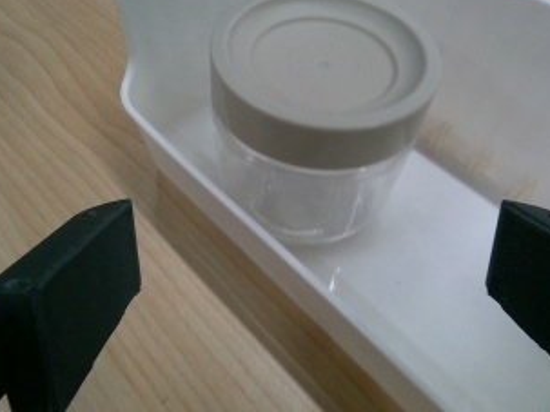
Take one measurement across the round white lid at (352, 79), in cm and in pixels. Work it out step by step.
True size ≈ 7.3 cm
Opposite edges: (213, 79), (438, 79)
Size in pixels = 438 − 213 = 225 px
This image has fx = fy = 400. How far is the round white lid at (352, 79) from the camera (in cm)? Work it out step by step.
Distance = focal length × true size ÷ size in pixels = 400 × 7.3 ÷ 225 = 13.0 cm
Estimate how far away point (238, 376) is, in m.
0.157
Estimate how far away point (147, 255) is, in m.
0.186
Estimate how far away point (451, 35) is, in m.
0.191
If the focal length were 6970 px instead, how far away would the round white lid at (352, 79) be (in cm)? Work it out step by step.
Distance = focal length × true size ÷ size in pixels = 6970 × 7.3 ÷ 225 = 226.1 cm
